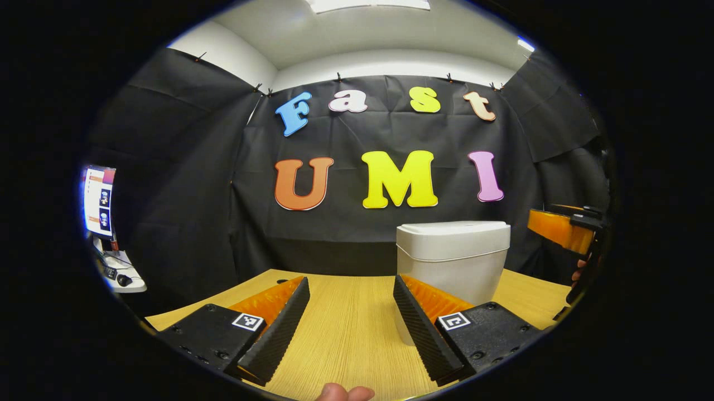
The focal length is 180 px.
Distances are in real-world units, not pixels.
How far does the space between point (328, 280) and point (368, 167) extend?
0.56 meters

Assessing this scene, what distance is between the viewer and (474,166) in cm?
71.2

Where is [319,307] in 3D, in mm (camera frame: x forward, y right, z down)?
(407, -96, 320)

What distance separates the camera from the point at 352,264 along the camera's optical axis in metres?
0.73

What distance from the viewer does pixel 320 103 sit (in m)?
0.85

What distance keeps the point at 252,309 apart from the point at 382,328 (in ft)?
1.18

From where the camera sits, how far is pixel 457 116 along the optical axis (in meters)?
0.77

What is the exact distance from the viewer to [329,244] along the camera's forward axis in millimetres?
742

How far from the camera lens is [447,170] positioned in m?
0.74

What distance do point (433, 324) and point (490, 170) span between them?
36.50 inches

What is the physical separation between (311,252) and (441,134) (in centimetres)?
91.0

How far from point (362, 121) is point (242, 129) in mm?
674

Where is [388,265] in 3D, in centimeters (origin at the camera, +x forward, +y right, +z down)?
(71.7, 14.5, 29.9)

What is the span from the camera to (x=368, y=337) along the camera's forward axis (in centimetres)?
27.2

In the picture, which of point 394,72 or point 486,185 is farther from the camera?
point 394,72

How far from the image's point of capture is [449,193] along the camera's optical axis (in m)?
0.73

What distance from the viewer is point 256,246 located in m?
0.77

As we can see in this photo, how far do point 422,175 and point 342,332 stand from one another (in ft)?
2.43

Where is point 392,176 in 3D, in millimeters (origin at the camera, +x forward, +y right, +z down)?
(768, 169, -138)
